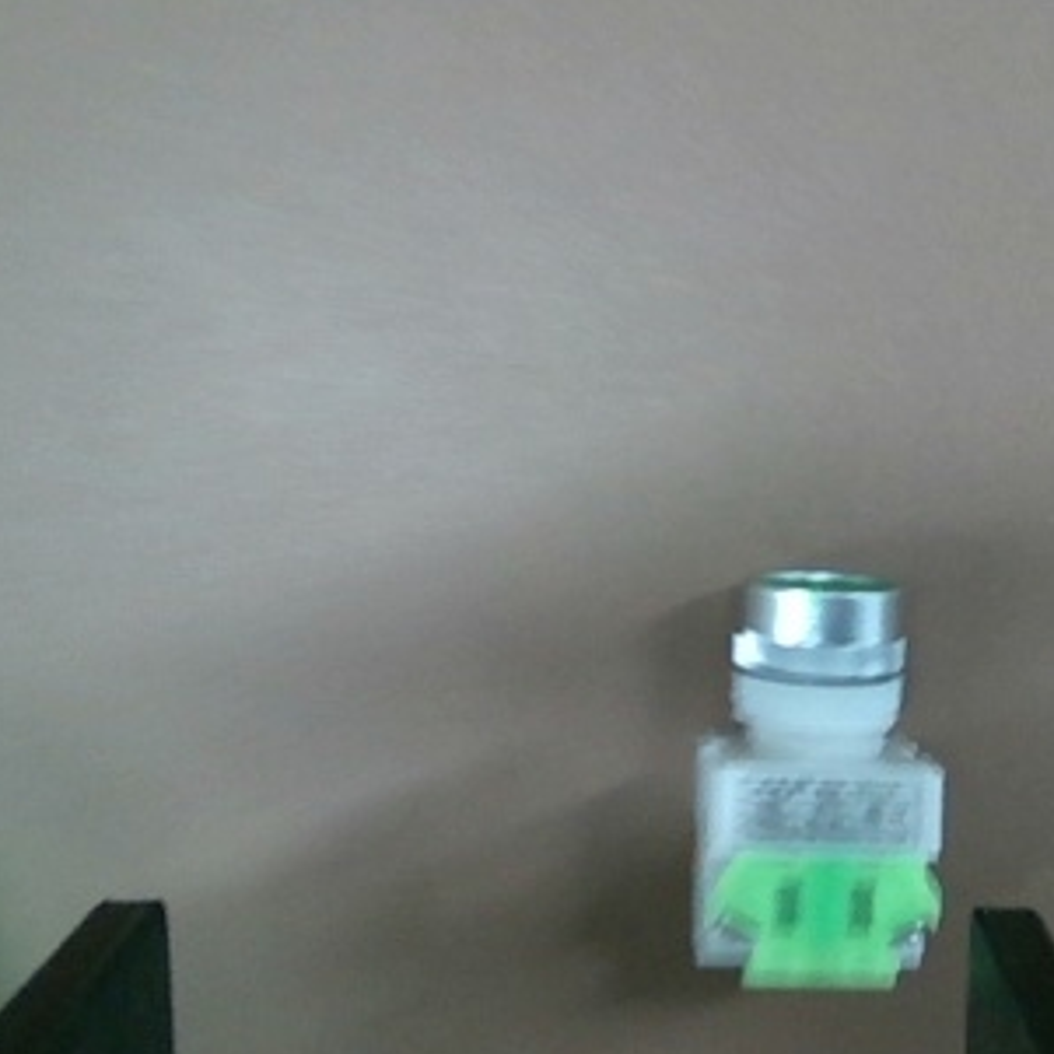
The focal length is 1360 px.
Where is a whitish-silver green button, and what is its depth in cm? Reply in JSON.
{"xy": [814, 810], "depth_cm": 20.7}
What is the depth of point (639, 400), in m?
0.246
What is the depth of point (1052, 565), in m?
0.252
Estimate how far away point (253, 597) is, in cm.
24.1
